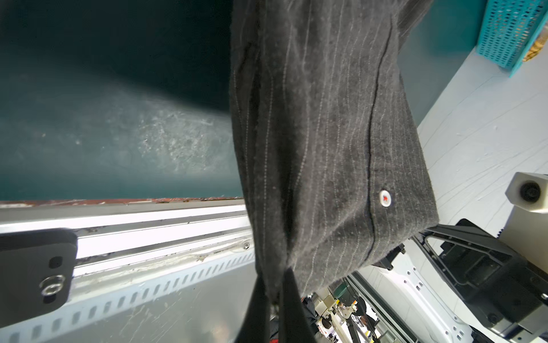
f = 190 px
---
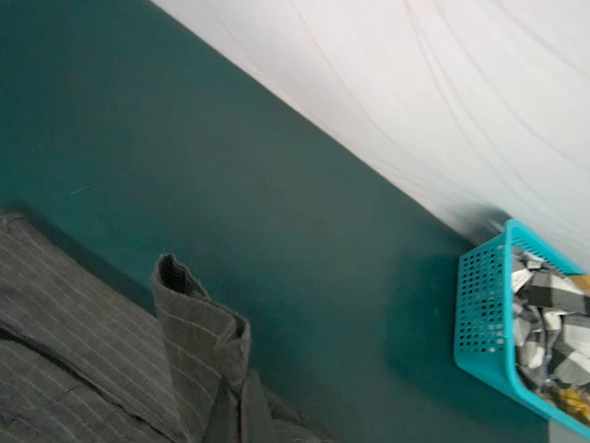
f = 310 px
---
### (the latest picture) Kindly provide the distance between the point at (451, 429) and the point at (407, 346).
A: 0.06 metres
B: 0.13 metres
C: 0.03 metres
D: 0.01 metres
B

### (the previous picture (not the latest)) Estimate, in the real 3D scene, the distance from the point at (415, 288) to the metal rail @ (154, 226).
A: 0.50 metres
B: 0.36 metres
A

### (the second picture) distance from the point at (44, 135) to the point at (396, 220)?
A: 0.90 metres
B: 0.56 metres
B

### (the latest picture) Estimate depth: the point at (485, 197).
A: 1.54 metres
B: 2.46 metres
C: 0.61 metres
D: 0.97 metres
C

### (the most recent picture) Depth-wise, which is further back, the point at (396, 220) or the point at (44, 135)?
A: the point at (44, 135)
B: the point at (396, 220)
B

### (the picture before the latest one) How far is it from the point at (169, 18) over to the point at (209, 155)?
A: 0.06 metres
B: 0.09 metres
B

